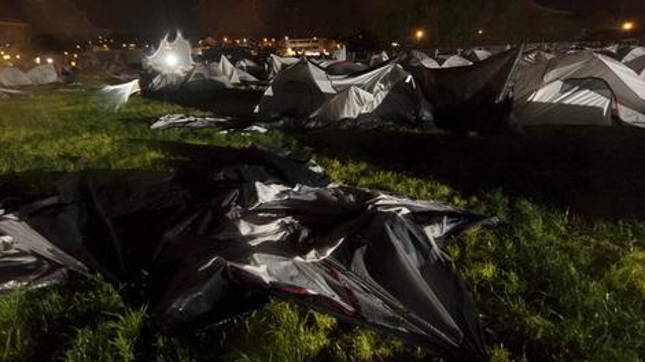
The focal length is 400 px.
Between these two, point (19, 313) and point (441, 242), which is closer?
point (19, 313)

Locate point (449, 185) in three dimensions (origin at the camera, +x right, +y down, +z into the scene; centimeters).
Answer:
(192, 7, 646)

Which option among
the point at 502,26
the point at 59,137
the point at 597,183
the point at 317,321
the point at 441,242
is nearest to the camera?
the point at 317,321

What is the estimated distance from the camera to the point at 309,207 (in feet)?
13.5

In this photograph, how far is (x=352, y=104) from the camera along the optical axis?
455 inches

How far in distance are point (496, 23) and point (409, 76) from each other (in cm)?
6679

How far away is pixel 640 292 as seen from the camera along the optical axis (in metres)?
3.69

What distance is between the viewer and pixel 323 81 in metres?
12.7

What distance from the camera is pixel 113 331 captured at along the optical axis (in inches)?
114

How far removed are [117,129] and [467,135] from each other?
9323 mm

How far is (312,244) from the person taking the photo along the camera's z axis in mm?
3493

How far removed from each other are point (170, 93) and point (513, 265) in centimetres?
1869

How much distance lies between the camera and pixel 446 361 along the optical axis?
2.86 m

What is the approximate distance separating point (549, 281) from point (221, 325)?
2.84m

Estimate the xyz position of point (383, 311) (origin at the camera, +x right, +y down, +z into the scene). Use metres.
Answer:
(0.44, 0.97, 3.07)

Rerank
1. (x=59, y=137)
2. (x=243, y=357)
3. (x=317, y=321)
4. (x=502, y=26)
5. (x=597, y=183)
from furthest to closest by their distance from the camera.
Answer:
1. (x=502, y=26)
2. (x=59, y=137)
3. (x=597, y=183)
4. (x=317, y=321)
5. (x=243, y=357)

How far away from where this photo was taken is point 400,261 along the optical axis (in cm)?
320

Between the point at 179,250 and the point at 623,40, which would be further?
the point at 623,40

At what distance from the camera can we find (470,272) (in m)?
3.90

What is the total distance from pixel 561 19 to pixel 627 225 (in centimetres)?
8515

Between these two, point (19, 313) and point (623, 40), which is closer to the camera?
point (19, 313)

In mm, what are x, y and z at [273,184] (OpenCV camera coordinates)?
(-550, 37, 4433)

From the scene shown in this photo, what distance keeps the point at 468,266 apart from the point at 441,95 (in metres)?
8.06
